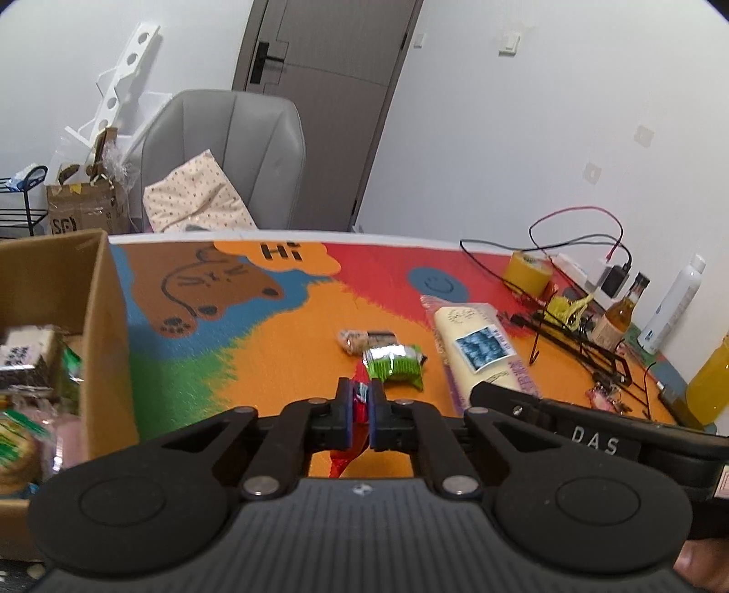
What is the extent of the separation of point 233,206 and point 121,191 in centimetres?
88.1

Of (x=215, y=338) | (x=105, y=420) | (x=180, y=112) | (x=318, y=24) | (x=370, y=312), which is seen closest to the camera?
(x=105, y=420)

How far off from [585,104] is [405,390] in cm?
99.4

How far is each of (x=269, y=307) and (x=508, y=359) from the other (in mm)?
241

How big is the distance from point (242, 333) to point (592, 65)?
1.14 meters

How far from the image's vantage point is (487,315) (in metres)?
0.23

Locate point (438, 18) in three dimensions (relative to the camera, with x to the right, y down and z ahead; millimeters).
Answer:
(396, -1476, 1249)

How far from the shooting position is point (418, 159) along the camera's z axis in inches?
59.62

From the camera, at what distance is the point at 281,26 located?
4.111ft

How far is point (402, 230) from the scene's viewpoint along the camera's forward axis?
1.67 m

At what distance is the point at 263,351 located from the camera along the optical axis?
29.4 centimetres

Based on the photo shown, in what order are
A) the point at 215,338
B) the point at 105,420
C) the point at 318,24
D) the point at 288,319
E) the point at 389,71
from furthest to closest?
1. the point at 389,71
2. the point at 318,24
3. the point at 288,319
4. the point at 215,338
5. the point at 105,420

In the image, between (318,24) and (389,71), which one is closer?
(318,24)

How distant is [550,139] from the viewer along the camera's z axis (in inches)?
33.42

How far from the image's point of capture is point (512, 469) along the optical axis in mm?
61

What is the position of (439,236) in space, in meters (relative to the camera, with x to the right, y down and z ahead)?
(0.332, -0.294, 1.398)

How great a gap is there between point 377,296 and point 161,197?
2.321 feet

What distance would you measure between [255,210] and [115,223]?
959 millimetres

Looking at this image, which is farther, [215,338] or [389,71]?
[389,71]

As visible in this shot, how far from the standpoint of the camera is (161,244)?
0.38 meters

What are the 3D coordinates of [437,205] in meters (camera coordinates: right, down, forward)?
(0.328, -0.433, 1.398)

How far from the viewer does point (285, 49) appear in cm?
134.8

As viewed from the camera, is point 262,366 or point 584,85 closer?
point 262,366
